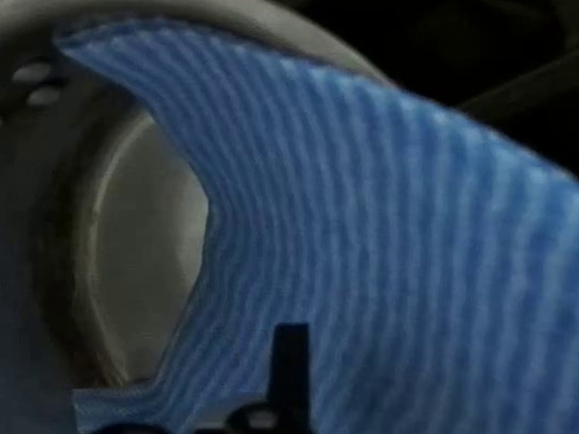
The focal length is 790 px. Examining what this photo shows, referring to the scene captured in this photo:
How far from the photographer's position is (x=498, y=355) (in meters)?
0.151

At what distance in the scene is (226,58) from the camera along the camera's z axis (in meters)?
0.147

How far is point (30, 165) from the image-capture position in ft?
0.709

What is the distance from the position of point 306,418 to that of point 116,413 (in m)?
0.124

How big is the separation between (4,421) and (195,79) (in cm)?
11.7

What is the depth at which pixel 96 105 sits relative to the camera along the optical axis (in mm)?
217

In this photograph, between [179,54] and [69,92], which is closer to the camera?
[179,54]

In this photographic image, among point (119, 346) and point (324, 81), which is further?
point (119, 346)

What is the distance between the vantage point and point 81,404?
0.777 feet

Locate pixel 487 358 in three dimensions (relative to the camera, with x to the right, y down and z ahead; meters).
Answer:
(0.039, 0.028, 0.153)

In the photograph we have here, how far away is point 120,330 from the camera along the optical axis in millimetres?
246

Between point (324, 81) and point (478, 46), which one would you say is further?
point (478, 46)

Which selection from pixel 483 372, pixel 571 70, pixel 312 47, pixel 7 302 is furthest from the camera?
pixel 7 302

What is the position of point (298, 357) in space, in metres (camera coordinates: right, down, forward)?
(0.002, 0.026, 0.144)

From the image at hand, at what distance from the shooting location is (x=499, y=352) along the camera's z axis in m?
0.151

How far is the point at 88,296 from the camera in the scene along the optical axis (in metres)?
0.244

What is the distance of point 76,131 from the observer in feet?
0.726

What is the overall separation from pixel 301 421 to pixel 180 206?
0.128 m

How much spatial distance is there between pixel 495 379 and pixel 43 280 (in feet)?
0.462

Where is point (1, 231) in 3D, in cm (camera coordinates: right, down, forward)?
(-7.8, 0.4, 21.8)

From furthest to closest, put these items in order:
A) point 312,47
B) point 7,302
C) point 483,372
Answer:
1. point 7,302
2. point 483,372
3. point 312,47

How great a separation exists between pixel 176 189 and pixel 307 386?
11.7 centimetres

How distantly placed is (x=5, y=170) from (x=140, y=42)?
0.074 meters
